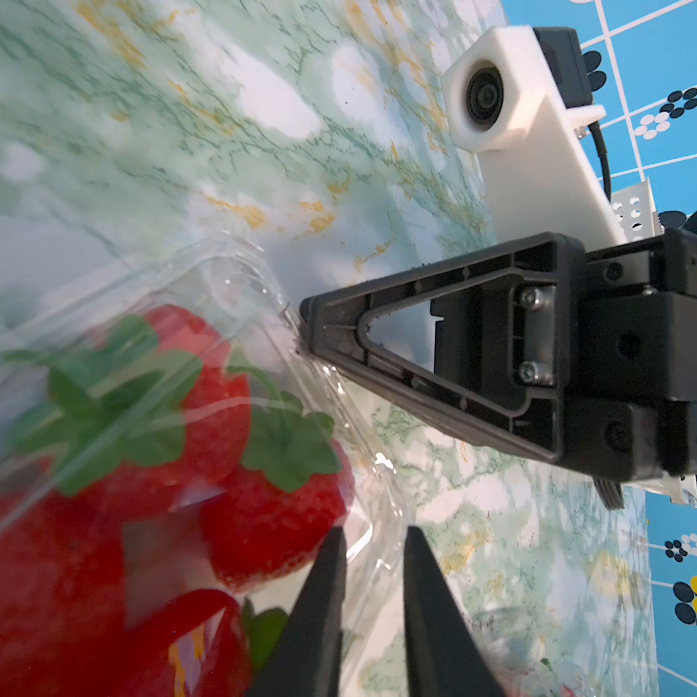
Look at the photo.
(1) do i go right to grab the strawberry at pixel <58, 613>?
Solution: No
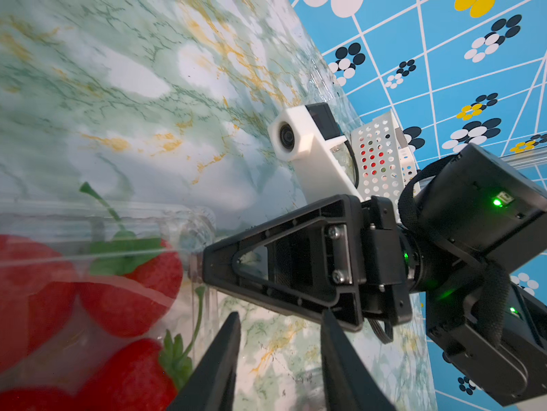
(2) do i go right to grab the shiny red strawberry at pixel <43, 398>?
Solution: No
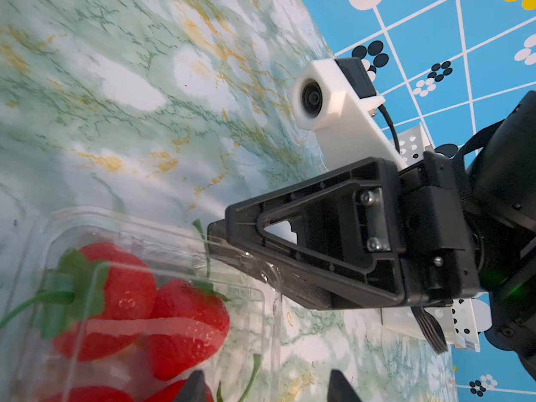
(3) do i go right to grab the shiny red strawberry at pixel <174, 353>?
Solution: No
